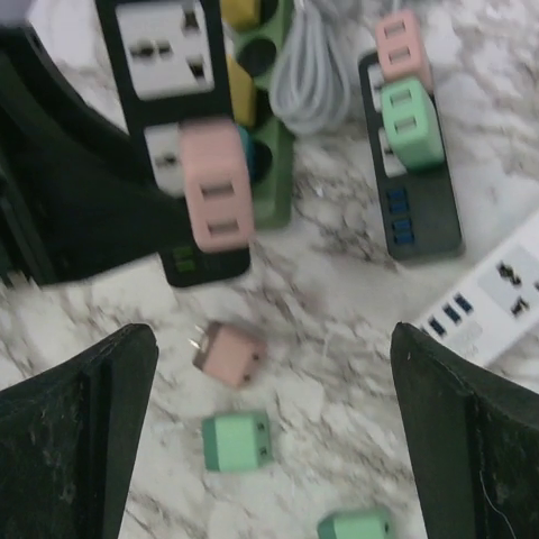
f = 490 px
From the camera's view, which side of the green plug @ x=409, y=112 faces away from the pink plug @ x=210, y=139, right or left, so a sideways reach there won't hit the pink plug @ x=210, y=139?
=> Right.
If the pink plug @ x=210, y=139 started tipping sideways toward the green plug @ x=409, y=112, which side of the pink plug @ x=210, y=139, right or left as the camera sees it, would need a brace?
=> Right.
